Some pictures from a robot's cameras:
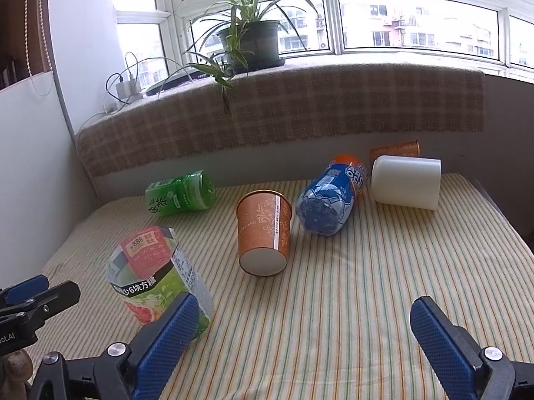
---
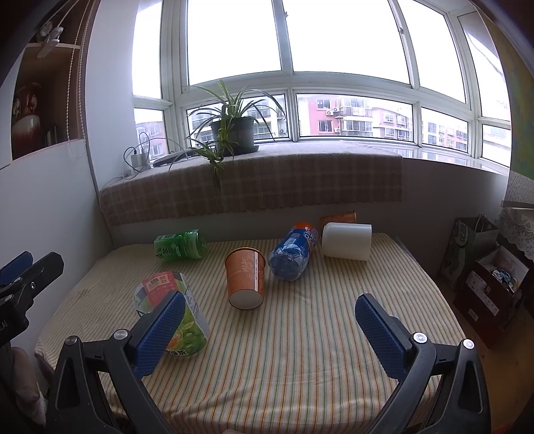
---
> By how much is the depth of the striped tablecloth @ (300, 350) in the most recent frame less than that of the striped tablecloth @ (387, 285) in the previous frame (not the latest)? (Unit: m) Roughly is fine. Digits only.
0.03
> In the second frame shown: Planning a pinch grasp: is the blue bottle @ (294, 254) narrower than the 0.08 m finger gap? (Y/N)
Y
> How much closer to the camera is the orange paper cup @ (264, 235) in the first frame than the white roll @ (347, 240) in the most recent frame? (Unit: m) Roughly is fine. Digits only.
0.09
